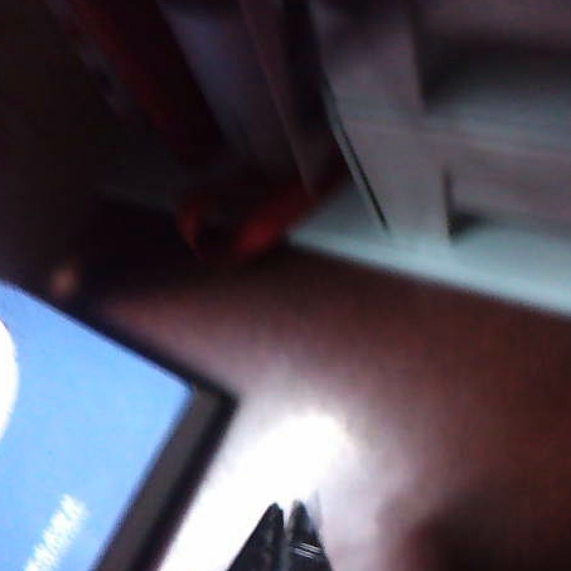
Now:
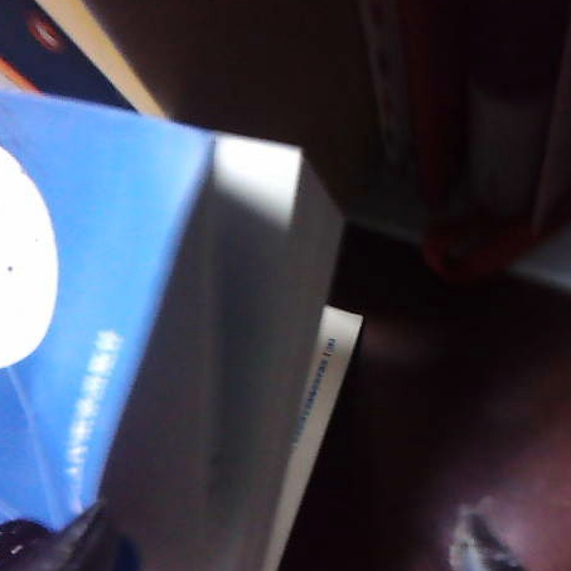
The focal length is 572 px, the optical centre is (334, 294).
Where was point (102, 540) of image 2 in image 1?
on the gripper
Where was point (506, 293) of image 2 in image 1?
[287, 268]
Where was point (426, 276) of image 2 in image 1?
[197, 256]
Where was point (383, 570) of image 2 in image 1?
out of view
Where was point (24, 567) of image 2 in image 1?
on the gripper
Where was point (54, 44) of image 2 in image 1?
out of view
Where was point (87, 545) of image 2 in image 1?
on the gripper
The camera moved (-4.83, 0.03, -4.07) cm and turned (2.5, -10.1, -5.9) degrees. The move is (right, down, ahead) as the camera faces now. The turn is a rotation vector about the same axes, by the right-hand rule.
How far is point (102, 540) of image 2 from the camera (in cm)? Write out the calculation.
Same point in image 1: it moves with the camera, so can't triangulate
Estimated depth ≈ 9.4 cm
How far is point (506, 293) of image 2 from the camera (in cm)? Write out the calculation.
Same point in image 1: (287, 268)
Lens distortion: small
Without the rotation = (287, 268) rotated by (-2.5, 10.1, 5.9) degrees = (390, 293)
Disparity in x = 390 - 506 = -116 px
Pixels from centre = 390 - 334 = 56 px
Depth = (focal length · move right - pixels from centre · move ahead) / disparity = (572 · (-4.83) - 56 · (-4.07)) / (-116) = (-2762.76 - (-227.92)) / (-116) = -2534.84 / (-116) = 21.9 cm
